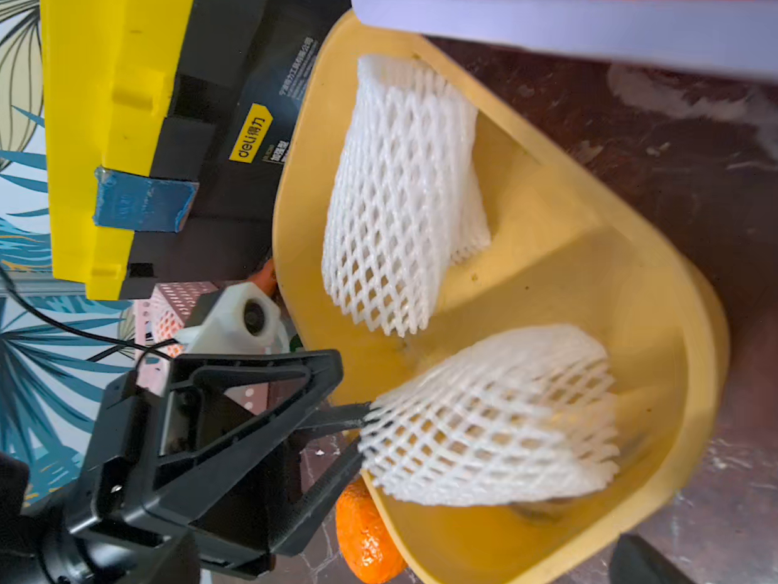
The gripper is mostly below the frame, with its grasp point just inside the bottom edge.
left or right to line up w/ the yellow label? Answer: left
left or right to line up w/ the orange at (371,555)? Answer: left
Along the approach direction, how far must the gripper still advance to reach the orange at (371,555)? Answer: 0.107 m
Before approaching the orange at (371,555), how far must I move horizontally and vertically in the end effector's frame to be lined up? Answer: left 0.019 m, down 0.149 m
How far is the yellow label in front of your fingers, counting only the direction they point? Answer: 0.234 m
